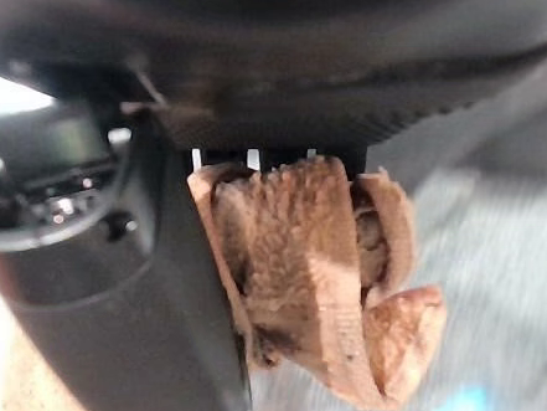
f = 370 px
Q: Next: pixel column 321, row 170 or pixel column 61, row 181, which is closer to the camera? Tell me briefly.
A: Pixel column 61, row 181 is closer.
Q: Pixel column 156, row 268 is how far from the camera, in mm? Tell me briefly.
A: Pixel column 156, row 268 sits about 69 mm away.
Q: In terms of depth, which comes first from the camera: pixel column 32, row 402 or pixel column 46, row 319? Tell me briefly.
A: Pixel column 46, row 319, by the look of it.
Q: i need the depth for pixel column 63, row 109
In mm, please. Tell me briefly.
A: Roughly 60 mm from the viewpoint.
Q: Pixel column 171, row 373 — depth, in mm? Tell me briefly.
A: I'd say 79 mm.
